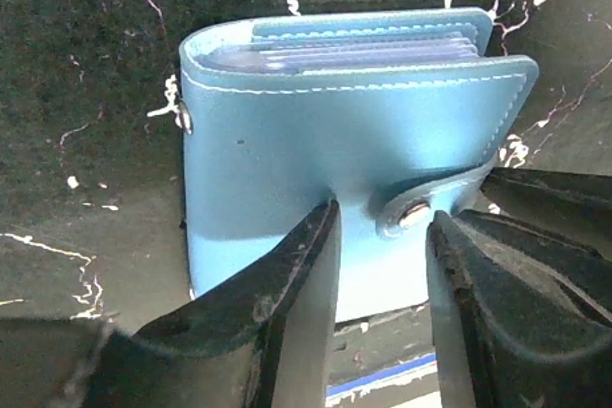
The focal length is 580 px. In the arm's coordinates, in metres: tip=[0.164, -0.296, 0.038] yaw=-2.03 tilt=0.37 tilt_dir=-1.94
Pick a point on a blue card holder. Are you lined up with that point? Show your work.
Blue card holder: at (376, 133)
Going straight down, the gripper lands at: (374, 205)
Offset right in the image ~ 0.001 m
Offset up in the image ~ 0.028 m
Image right, in the arm's axes = (cos(yaw), sin(yaw)) = (cos(-2.03), sin(-2.03)) = (-0.443, -0.896)
Image up, in the arm's axes = (-sin(yaw), cos(yaw)) = (0.896, -0.443)
Move = offset right * image right + offset up * image up = 0.001 * (-0.443, -0.896) + 0.028 * (0.896, -0.443) = (0.025, -0.013) m
Goal = tip + move = (0.164, -0.296) + (0.025, -0.013) = (0.189, -0.309) m
Length of the move = sqrt(0.025**2 + (-0.013)**2) = 0.028 m
Lined up (within 0.02 m)? 0.028 >= 0.02, so no
